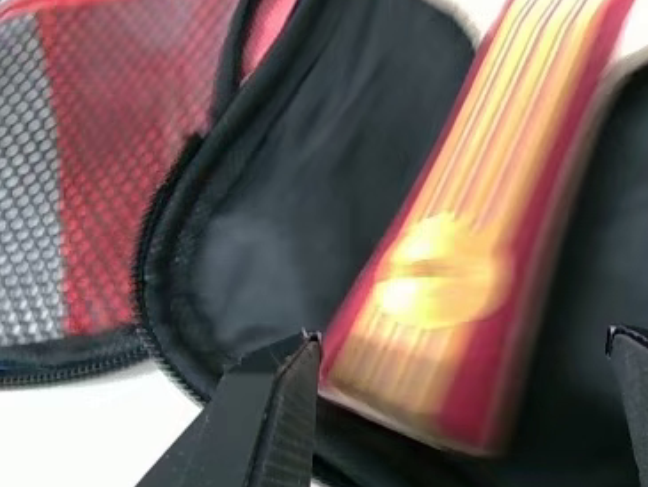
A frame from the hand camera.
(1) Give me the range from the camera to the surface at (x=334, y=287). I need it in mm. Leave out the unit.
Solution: 139
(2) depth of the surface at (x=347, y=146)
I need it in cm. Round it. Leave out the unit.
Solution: 15
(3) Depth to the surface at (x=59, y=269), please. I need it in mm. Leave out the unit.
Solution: 180
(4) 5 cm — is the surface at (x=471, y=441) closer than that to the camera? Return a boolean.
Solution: False
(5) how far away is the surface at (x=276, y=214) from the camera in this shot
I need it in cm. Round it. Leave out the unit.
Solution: 15
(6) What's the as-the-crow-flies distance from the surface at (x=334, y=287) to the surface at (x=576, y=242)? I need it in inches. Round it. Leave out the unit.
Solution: 2
